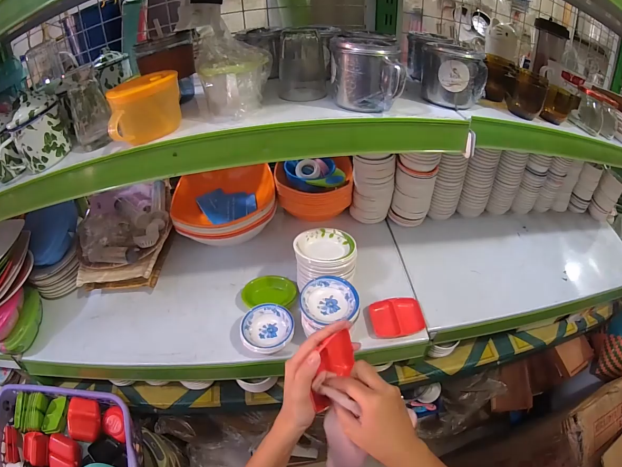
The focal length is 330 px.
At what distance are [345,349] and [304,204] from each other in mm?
369

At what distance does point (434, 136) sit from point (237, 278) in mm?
460

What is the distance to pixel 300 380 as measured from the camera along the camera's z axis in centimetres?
30.9

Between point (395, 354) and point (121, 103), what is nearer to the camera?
point (121, 103)

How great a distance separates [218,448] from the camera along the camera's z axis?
667mm

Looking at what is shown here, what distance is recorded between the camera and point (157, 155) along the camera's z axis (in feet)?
1.135

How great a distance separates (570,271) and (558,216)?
236mm

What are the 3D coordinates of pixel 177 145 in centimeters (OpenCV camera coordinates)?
(-15.1, -10.3, 33.9)

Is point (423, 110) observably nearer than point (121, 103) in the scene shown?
No

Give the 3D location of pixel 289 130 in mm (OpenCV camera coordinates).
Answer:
(-22, -109, 330)

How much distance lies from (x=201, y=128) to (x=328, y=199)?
1.254 ft

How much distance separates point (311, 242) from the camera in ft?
1.774

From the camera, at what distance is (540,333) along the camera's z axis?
0.669 meters

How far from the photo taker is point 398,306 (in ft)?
1.884

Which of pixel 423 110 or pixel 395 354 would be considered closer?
pixel 423 110

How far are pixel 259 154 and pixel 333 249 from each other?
9.14 inches

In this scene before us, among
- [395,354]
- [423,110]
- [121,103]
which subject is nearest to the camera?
[121,103]

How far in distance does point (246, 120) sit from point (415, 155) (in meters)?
0.397

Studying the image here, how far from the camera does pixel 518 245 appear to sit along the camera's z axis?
27.64 inches

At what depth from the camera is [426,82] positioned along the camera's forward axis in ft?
1.302

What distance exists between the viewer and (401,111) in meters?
0.378

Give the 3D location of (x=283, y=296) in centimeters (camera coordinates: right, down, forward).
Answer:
(-5.1, 11.5, 58.7)

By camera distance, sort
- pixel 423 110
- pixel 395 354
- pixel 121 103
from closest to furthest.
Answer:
pixel 121 103 → pixel 423 110 → pixel 395 354
